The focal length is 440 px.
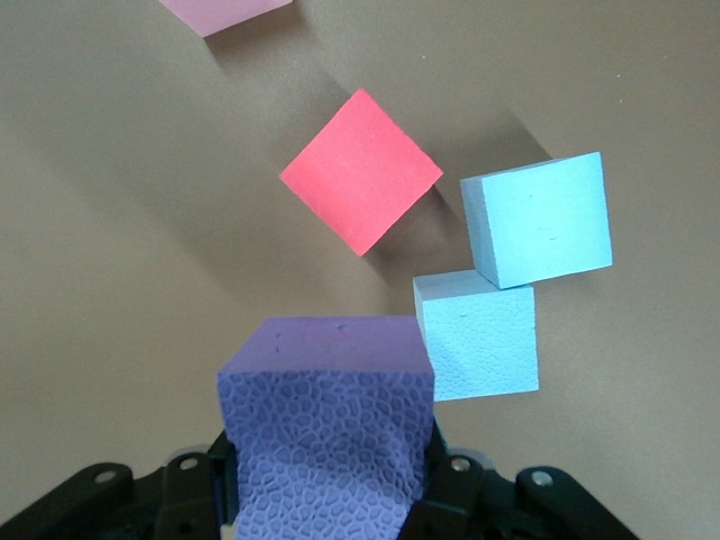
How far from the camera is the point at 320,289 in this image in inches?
11.68

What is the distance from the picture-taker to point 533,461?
0.32m

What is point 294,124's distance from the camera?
277 mm

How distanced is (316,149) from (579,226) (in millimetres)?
142

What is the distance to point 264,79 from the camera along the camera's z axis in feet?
0.89

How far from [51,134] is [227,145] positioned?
4.60 inches

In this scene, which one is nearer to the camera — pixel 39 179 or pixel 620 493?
pixel 39 179

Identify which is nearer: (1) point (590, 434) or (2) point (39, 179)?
(2) point (39, 179)

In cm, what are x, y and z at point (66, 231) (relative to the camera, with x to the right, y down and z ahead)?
(-20.2, -3.0, 29.4)

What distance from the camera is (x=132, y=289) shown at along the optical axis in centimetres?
30.0

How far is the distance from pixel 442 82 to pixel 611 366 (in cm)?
22.3

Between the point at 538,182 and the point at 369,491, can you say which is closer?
the point at 369,491

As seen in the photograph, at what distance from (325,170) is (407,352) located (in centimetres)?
12.2

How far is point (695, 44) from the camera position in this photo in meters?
0.26

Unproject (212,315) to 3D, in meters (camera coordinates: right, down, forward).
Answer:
(-0.105, 0.028, 0.302)

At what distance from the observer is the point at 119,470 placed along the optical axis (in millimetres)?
109

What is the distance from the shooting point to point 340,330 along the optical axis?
0.510 ft

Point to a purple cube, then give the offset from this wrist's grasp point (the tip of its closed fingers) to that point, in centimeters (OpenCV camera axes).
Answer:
(326, 433), offset (0.0, -1.7, -3.9)
